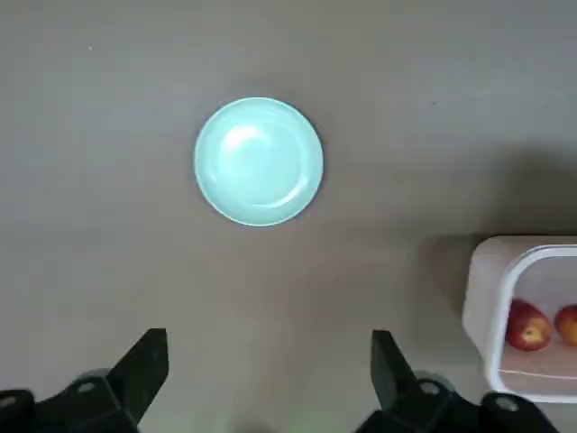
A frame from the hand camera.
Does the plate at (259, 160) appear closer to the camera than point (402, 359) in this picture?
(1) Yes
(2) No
(2) No
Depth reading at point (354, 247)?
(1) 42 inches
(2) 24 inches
(2) 24 inches
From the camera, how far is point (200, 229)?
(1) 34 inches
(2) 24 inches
(2) 24 inches
